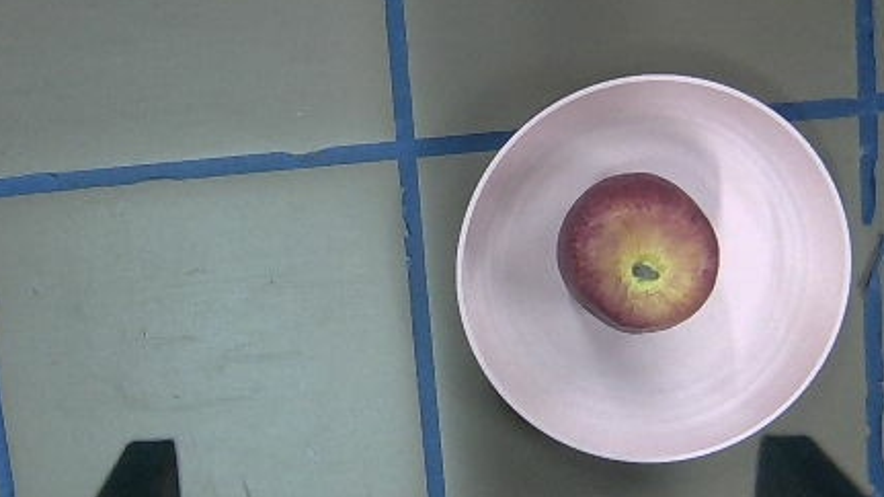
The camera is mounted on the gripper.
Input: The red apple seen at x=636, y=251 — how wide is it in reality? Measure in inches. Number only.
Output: 2.9
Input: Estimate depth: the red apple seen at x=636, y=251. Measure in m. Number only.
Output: 0.438
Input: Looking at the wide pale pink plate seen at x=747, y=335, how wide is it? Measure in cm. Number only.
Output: 19.8
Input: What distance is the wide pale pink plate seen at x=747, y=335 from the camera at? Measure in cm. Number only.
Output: 50.8
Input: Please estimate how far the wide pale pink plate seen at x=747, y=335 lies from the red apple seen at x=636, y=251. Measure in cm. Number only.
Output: 11.3
